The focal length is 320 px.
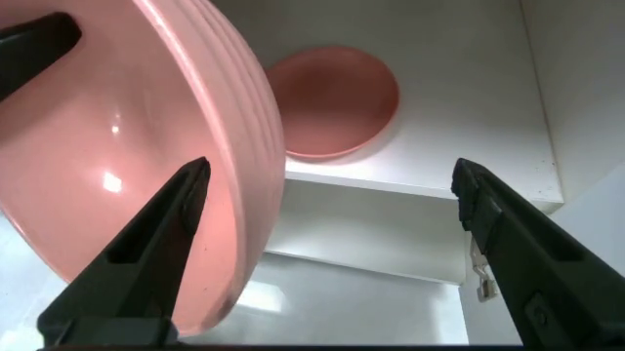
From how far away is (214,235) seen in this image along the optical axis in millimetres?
171

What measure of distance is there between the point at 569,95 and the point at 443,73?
12.9cm

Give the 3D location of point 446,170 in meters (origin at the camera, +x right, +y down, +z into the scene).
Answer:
(0.137, -0.007, 0.309)

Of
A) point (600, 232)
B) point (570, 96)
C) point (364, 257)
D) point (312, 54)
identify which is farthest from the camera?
point (364, 257)

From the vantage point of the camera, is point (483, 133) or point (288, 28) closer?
point (483, 133)

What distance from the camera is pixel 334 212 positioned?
1.984 feet

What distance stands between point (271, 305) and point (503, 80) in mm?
565

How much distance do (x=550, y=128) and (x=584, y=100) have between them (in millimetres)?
52

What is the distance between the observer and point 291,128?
1.122 feet

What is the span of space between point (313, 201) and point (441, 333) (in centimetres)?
34.9

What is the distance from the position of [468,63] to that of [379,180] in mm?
206

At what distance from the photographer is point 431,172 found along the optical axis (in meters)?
0.310

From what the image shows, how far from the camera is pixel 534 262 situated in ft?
0.252

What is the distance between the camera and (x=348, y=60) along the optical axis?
0.376 metres

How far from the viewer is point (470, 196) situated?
10.9cm

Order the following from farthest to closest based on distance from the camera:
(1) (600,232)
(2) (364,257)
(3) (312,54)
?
(2) (364,257)
(3) (312,54)
(1) (600,232)

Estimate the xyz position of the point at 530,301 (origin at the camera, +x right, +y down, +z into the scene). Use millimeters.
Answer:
(56, 31, 78)

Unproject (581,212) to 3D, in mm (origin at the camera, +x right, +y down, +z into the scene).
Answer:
(225, 28, 255)

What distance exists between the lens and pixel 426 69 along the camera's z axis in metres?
0.385

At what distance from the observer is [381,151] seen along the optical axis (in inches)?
12.86

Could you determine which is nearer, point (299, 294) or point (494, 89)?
point (494, 89)

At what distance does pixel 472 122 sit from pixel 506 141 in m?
0.039
